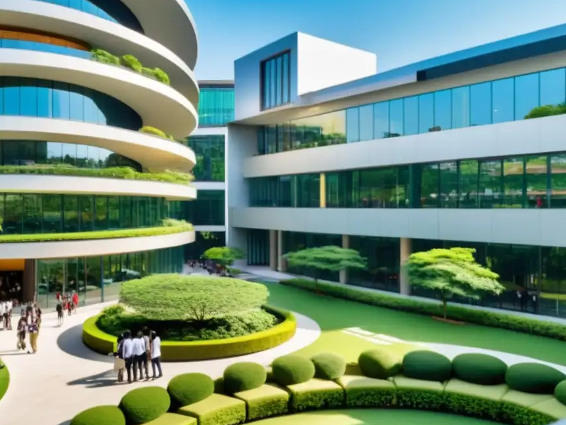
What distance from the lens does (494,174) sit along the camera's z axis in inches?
1347

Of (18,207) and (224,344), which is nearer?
(224,344)

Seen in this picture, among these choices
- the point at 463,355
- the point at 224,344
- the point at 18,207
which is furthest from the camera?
the point at 18,207

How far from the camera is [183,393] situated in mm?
15896

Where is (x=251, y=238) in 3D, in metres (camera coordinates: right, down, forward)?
(-3.51, 2.82, 60.18)

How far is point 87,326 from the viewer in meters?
26.9

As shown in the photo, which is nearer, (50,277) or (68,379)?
(68,379)

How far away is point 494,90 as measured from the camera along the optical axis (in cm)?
3424

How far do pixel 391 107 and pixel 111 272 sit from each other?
23885mm

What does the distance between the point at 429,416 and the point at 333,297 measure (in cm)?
2347

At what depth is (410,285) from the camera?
40393 millimetres

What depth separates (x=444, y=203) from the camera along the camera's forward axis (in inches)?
1463

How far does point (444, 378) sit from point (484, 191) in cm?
1974

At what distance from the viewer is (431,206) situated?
125ft

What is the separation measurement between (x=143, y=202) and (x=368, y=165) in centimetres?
1829

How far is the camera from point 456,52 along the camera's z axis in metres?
35.4

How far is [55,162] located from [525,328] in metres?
30.8

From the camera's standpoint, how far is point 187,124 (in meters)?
51.3

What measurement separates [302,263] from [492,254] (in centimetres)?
1400

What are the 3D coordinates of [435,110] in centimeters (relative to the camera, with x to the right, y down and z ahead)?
(1062, -716, 3779)

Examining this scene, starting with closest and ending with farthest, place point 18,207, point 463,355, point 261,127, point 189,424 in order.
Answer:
point 189,424 < point 463,355 < point 18,207 < point 261,127

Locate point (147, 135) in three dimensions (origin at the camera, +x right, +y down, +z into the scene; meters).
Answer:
(-9.92, -5.62, 39.94)

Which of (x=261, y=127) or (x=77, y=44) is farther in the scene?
(x=261, y=127)
